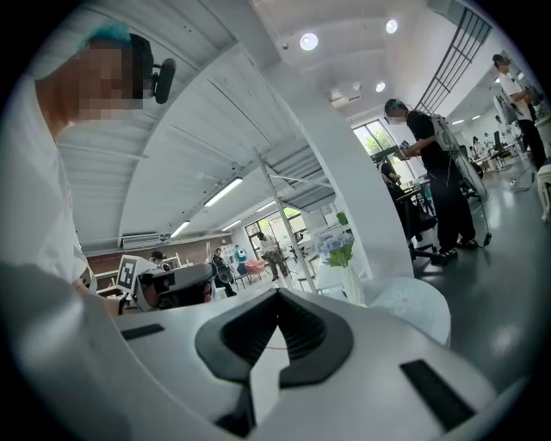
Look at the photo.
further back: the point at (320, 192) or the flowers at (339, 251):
the point at (320, 192)
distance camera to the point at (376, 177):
57.3cm
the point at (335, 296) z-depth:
62.4cm
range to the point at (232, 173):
270.9cm
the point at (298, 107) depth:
71.4cm
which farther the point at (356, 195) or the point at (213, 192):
the point at (213, 192)
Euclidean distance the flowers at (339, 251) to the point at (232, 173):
284.0cm
